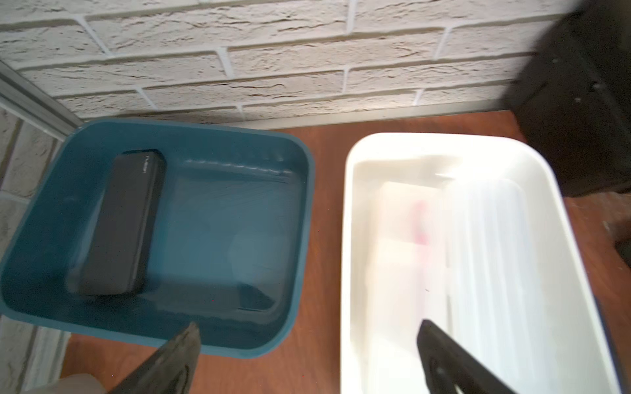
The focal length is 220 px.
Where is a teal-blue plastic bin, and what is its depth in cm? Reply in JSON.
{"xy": [239, 211], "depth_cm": 33.7}
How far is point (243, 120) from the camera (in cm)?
40.8
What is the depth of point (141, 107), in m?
0.372
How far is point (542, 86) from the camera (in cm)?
30.8
